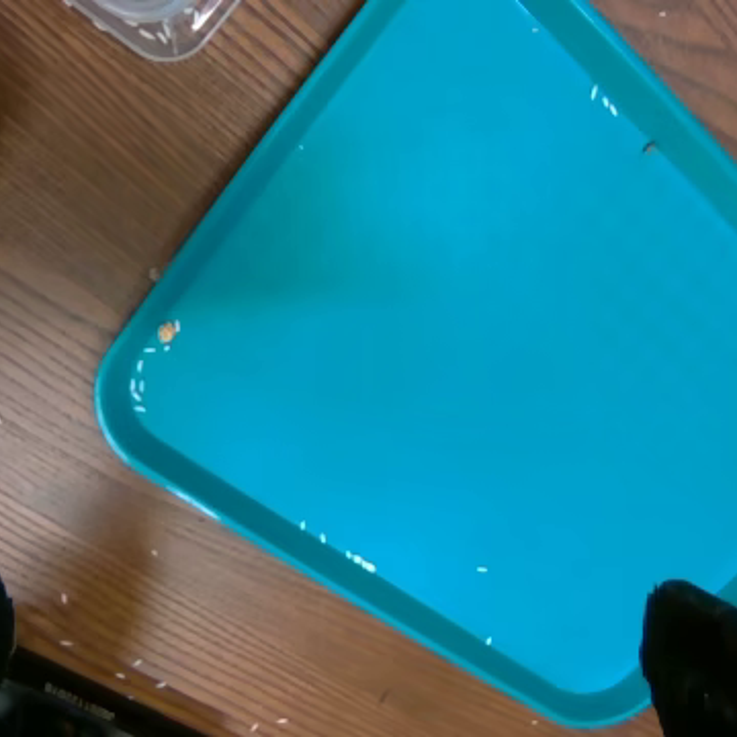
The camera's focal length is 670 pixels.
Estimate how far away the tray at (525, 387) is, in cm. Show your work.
Real size ≈ 30.3 cm
Opposite edges: (356, 602), (710, 140)
Apparent size = √((710 - 356)² + (602 - 140)²) = 582 px
Distance = focal length × real size / apparent size = 670 × 30.3 / 582 = 34.9 cm
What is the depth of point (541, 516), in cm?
39.4
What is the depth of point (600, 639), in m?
0.43
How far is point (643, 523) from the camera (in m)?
0.41
